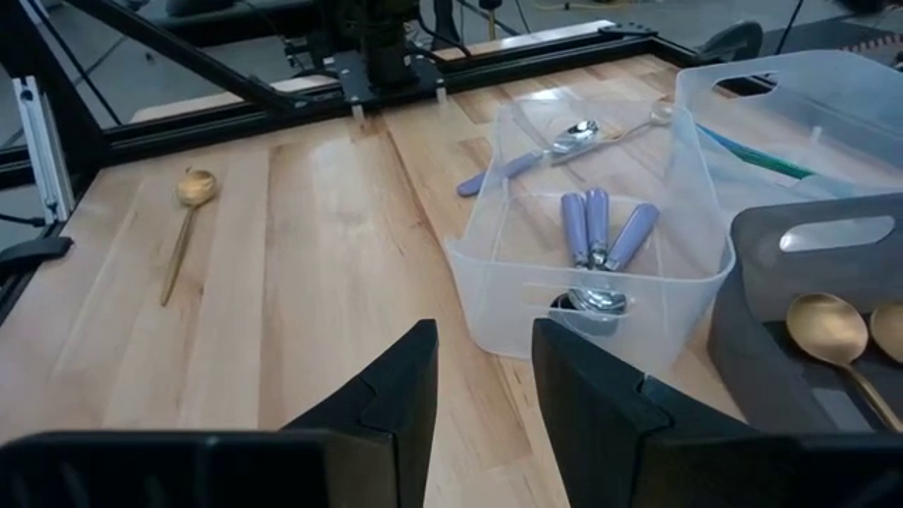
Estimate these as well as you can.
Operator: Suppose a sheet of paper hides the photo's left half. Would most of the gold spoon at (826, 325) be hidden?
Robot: no
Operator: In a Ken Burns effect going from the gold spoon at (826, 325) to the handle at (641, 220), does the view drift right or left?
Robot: left
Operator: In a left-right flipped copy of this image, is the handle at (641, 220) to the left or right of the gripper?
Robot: left
